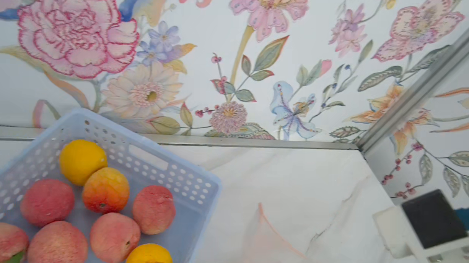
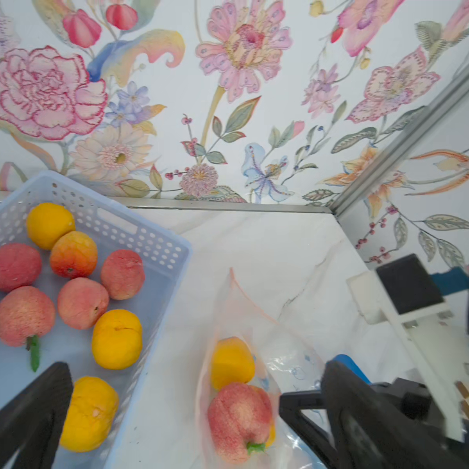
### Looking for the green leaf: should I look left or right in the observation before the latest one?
right

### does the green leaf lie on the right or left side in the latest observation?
right

